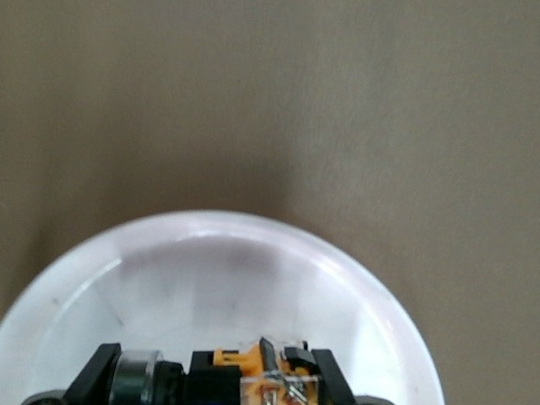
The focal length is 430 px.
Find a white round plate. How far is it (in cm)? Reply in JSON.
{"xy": [177, 284], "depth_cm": 17.8}
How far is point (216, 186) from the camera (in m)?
0.177
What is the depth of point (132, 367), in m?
0.128
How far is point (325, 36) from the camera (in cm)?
17.1
